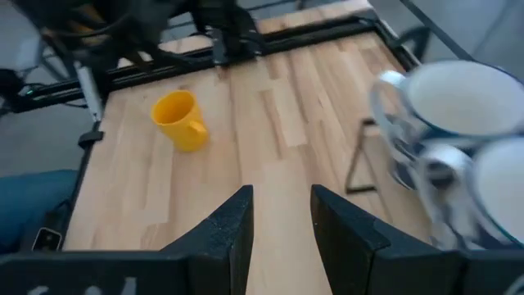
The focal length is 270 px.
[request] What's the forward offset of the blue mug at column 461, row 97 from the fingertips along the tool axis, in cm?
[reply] 10.9 cm.
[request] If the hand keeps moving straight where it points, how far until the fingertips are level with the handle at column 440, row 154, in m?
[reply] 0.076 m.
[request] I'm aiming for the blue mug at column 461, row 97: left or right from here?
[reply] Right.
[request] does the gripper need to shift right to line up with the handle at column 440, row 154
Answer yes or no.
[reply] Yes.
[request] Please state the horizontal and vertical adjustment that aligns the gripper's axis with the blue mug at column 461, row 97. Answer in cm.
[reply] 14.6 cm right, then 2.2 cm up.
